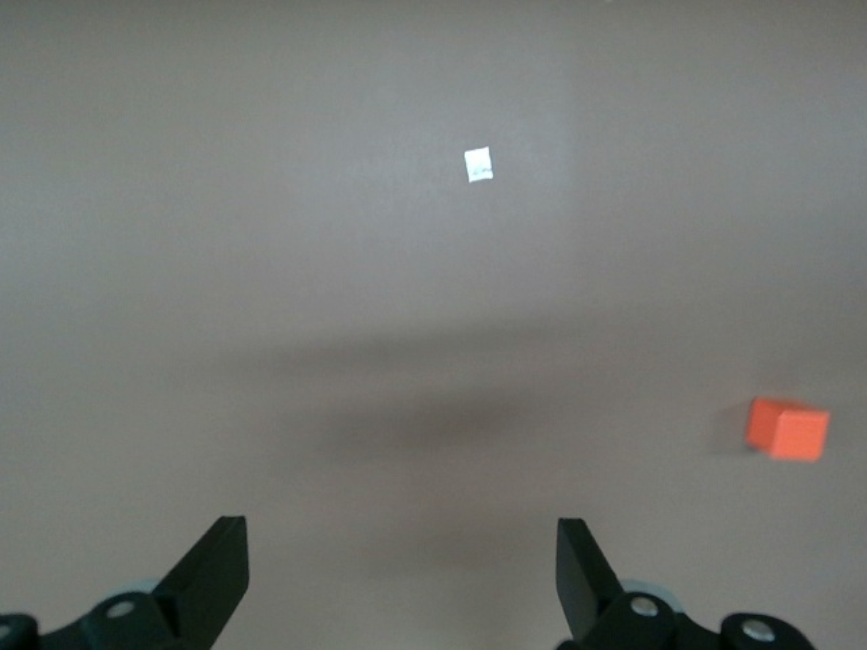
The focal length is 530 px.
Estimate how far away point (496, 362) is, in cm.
55.9
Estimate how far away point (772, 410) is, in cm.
54.1
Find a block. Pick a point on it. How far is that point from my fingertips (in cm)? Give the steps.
Where the fingertips would meet: pixel (405, 529), depth: about 16.4 cm
Block: pixel (787, 429), depth: about 52.7 cm
Ahead = object depth - fingertip depth = 52.7 - 16.4 = 36.3 cm
Right of the fingertips: about 36.5 cm
Down from the fingertips: about 3.8 cm
Distance = sqrt(ahead^2 + right^2 + down^2) = sqrt(36.3^2 + 36.5^2 + 3.8^2) = 51.6 cm
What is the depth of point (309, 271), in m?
0.538
